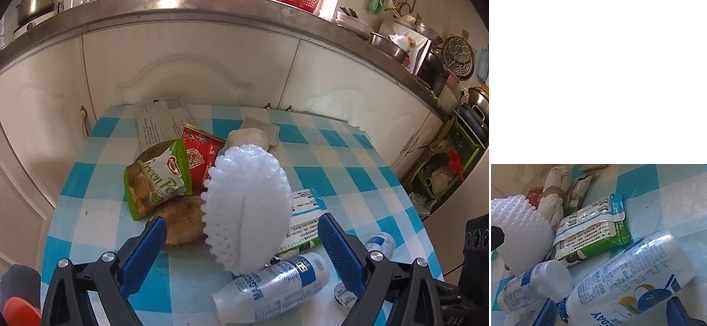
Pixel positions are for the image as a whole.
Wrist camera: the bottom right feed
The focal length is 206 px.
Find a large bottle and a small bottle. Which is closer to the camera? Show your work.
Large bottle: at (631, 281), depth ≈ 11.6 cm
Small bottle: at (534, 285), depth ≈ 16.8 cm
Compare the depths: 11.6 < 16.8
Closer: large bottle
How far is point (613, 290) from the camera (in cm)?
11.9
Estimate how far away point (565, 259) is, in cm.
20.4
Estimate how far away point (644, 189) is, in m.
0.214
